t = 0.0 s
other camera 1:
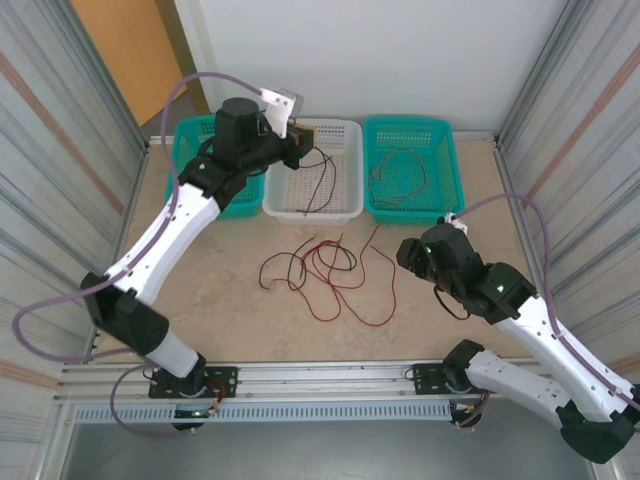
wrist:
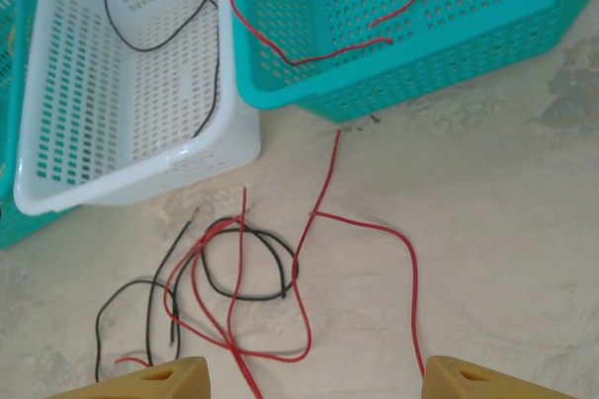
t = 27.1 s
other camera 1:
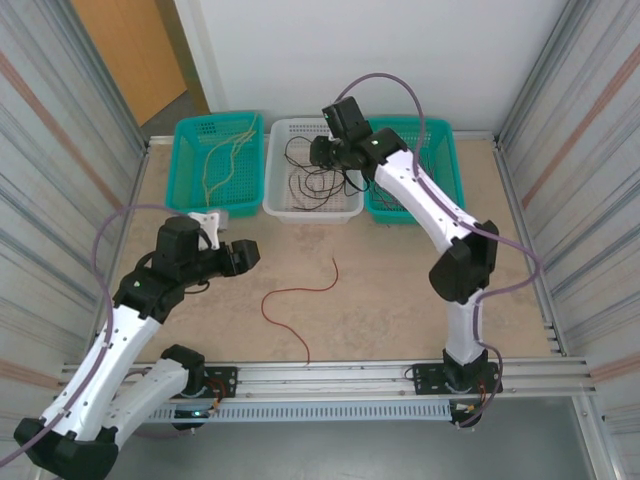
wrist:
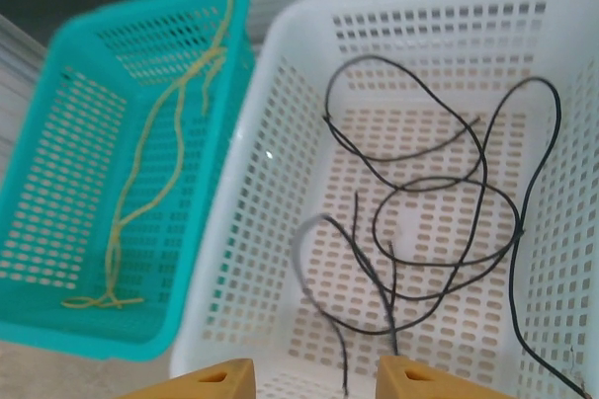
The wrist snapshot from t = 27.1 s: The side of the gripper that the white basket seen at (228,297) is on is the left.
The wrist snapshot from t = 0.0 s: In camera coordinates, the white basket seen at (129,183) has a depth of 32.1 cm.
